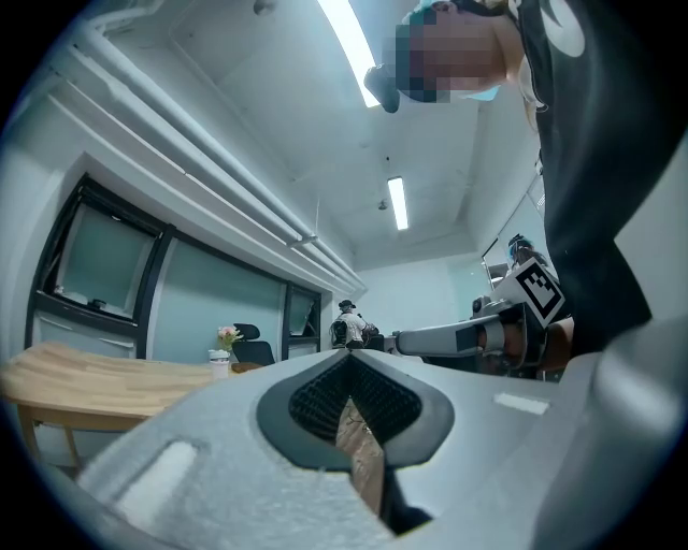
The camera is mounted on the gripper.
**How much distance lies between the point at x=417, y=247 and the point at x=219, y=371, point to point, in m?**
4.04 metres.

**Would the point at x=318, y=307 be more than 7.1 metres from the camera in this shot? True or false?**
False.

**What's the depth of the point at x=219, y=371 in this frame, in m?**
0.55 metres.

